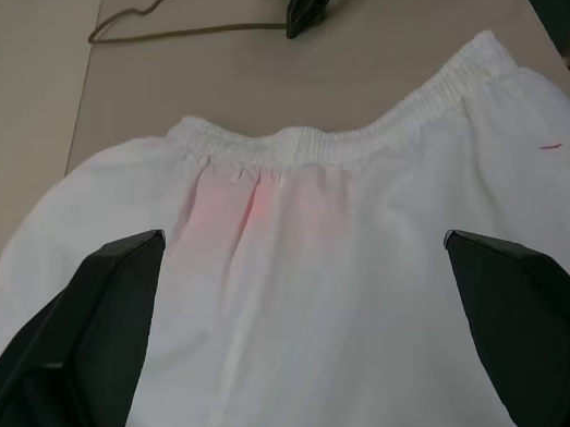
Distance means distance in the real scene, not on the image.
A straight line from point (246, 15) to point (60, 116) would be 22.5 centimetres long.
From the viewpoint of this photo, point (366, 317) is 22.0 centimetres away.
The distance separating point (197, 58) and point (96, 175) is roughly 14.1 centimetres.
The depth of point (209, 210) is 28.6 centimetres.
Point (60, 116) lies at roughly 44.5 centimetres from the camera.
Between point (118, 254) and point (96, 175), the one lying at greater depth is point (96, 175).
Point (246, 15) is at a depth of 38.7 centimetres.
